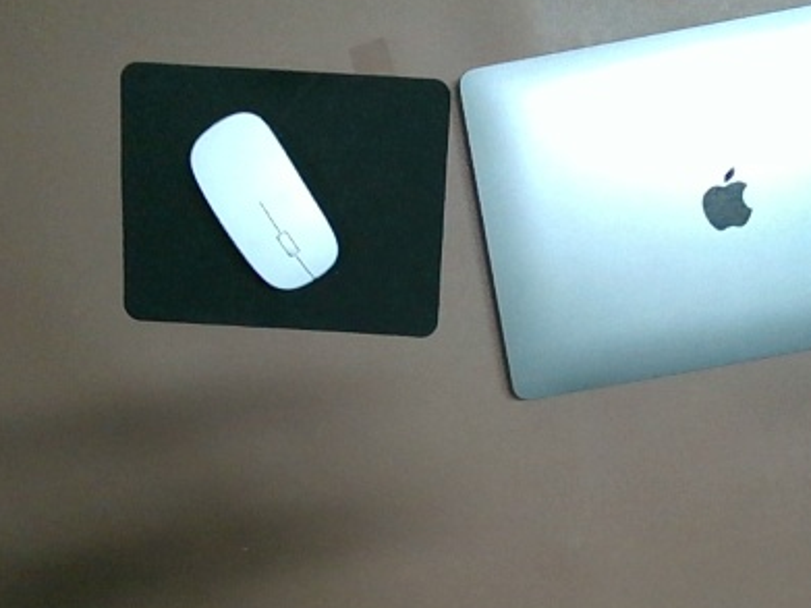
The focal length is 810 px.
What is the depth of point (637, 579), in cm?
56.2
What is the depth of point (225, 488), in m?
0.55
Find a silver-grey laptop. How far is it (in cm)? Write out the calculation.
Location: (722, 194)
Edge pixels: (702, 28), (761, 355)
Apparent size = √((761 − 702)² + (355 − 28)²) = 332 px
Actual size ≈ 20.8 cm
Distance from the camera = focal length × actual size ÷ apparent size = 810 × 20.8 ÷ 332 = 50.7 cm
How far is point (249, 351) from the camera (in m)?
0.53
